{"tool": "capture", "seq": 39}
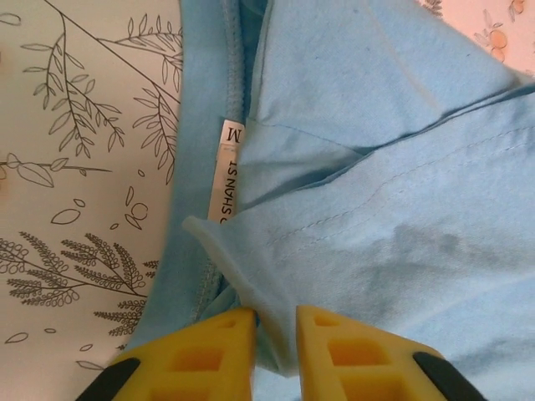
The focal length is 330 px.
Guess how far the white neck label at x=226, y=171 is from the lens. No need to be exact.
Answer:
approximately 13 cm
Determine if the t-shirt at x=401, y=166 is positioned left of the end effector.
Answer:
no
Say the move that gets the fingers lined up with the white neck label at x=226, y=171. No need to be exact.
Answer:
2 cm left and 3 cm up
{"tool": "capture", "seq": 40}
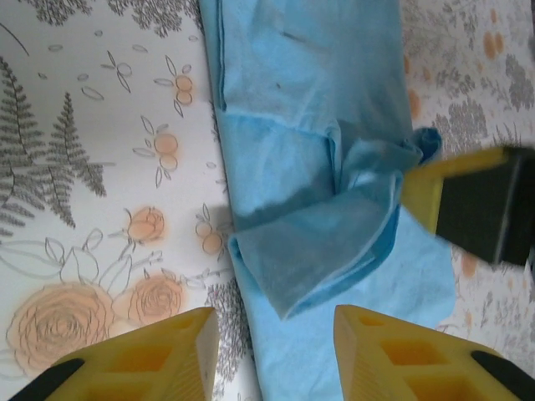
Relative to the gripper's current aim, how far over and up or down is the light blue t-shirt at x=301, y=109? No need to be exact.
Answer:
2 cm right and 3 cm up
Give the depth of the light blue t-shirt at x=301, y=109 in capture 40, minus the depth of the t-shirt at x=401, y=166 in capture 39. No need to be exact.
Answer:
9 cm
